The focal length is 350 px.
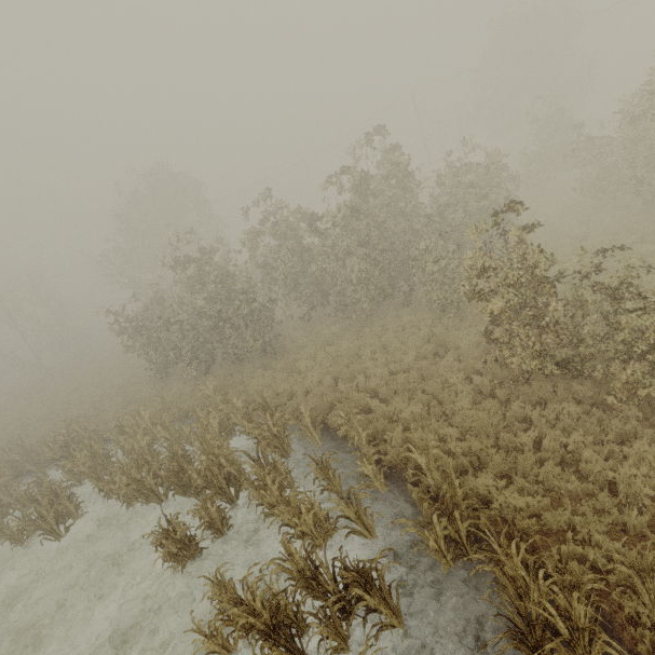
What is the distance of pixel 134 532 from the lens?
10.6 m

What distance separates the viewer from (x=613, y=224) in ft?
48.1

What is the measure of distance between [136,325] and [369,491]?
18.4 metres

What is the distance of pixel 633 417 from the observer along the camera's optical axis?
255 inches

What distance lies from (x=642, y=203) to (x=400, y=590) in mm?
17629

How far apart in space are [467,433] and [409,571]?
3421 millimetres

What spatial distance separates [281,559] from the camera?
243 inches

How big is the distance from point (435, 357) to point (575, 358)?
4.86 meters

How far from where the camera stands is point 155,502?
10648 mm

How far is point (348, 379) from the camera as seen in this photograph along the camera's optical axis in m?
12.2

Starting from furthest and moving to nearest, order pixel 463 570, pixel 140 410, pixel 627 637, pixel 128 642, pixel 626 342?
pixel 140 410 > pixel 128 642 > pixel 626 342 > pixel 463 570 > pixel 627 637

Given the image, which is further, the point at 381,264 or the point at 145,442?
the point at 381,264

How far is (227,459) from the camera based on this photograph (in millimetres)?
9405

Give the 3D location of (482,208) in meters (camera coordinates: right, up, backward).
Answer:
(6.89, 5.27, -15.18)

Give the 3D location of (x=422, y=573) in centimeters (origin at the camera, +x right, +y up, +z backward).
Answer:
(170, -439, -618)

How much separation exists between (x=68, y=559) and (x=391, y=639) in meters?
10.7

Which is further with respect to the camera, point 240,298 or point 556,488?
point 240,298

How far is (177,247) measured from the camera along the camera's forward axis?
19.3 meters

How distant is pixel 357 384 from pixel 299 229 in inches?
358

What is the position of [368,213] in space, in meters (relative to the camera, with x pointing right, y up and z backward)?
(1.69, 4.71, -14.11)

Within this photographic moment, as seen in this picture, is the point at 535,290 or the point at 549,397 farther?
the point at 549,397

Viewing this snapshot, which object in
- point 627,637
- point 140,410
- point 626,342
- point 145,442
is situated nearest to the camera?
point 627,637
